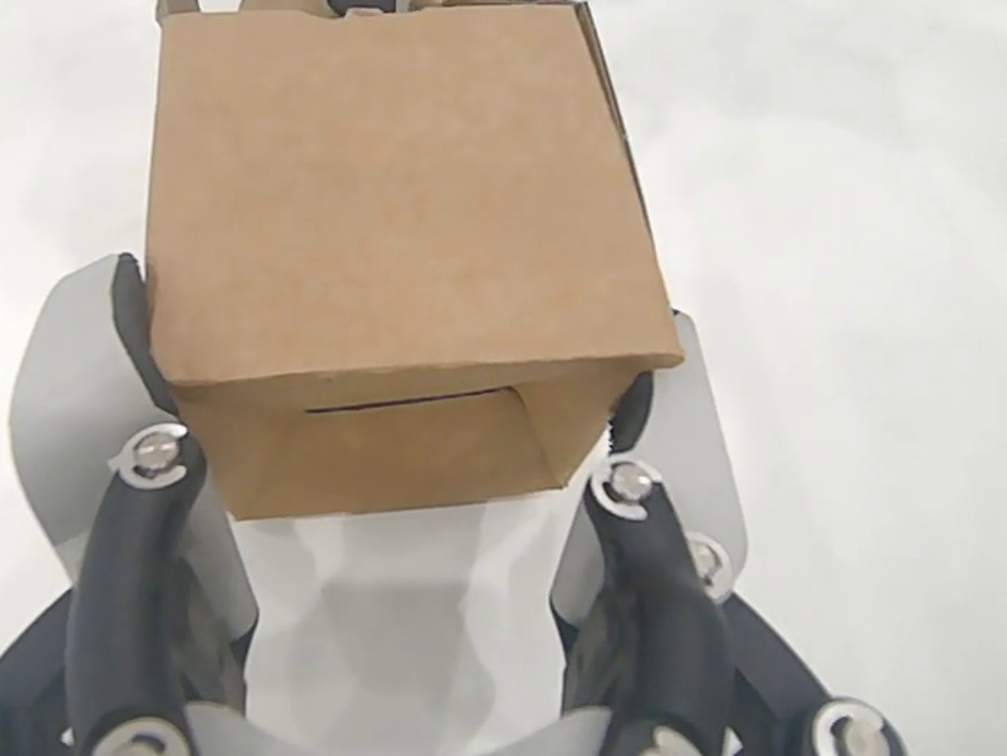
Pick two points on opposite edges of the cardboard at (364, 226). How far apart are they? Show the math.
Physical span ≈ 8.0 cm
Endpoints: (146, 238), (643, 211)
Span in the image = √((643 - 146)² + (238 - 211)²) = 498 px
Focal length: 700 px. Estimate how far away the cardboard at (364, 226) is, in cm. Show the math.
Depth = focal length × physical span / span in the image = 700 × 8.0 / 498 = 11.2 cm
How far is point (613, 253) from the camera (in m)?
0.11
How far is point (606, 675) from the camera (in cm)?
7.4
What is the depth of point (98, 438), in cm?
8.6
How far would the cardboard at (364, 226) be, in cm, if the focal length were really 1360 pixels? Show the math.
Depth = focal length × physical span / span in the image = 1360 × 8.0 / 498 = 21.8 cm
